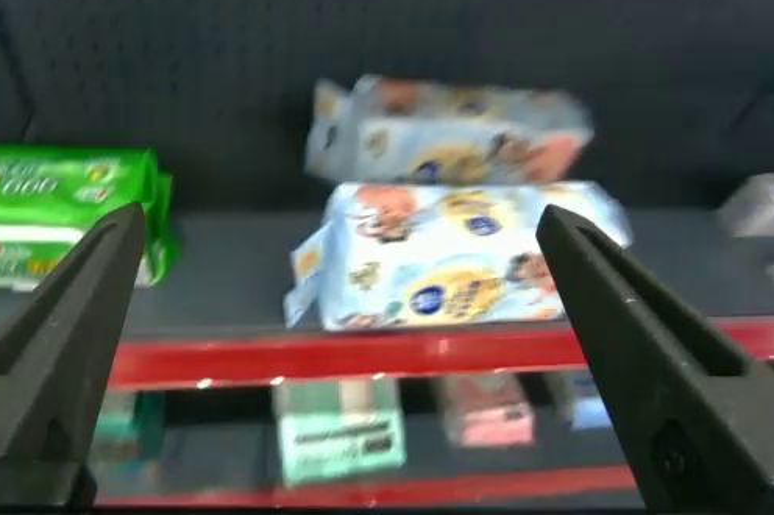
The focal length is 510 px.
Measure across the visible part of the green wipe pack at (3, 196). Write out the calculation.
Actual size ≈ 10.6 cm
Endpoints: (0, 287), (5, 143)
Size in pixels = √((5 − 0)² + (287 − 143)²) = 144 px
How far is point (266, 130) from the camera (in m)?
0.565
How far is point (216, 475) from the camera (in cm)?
68.7
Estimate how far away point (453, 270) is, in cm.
36.2
